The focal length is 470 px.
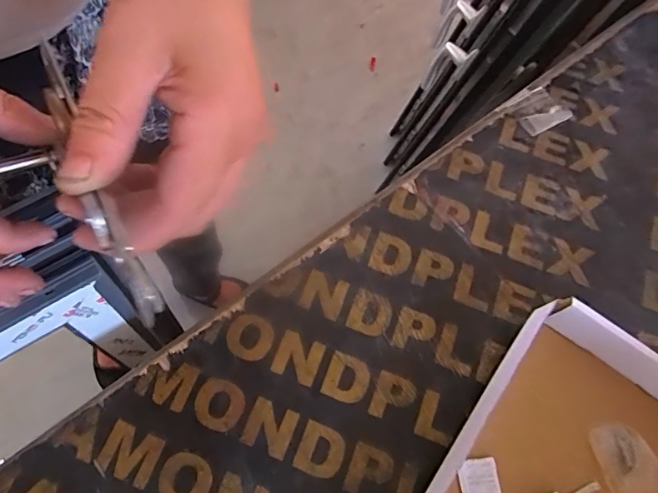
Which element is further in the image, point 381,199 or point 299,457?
point 381,199

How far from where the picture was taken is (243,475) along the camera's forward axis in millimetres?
304

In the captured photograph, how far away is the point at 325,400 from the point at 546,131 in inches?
12.39

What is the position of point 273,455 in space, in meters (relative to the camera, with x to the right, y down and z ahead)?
(-0.038, 0.141, 0.312)

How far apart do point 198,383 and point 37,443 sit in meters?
0.113

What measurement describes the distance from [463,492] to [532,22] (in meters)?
0.728

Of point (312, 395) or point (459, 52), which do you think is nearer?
point (312, 395)

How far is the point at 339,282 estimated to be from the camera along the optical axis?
372mm

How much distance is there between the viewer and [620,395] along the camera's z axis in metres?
0.361

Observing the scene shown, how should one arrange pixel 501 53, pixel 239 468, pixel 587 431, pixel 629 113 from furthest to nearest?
pixel 501 53, pixel 629 113, pixel 587 431, pixel 239 468

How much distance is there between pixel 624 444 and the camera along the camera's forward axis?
13.50 inches

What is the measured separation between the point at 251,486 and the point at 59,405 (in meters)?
0.946

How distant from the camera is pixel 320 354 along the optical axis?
345 mm

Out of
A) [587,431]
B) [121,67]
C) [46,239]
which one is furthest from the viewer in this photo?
[587,431]

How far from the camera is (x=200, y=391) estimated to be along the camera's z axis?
1.060ft

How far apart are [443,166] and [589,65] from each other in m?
0.195

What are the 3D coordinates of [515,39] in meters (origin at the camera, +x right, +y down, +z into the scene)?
(0.294, -0.332, 0.818)

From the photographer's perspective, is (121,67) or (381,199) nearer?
(121,67)

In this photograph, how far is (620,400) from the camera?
1.179 feet

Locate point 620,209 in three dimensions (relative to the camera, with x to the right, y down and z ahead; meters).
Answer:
(0.244, -0.030, 0.437)

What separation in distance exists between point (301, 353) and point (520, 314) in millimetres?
172

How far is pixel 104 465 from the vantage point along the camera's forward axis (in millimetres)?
296

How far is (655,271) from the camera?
41.2 centimetres
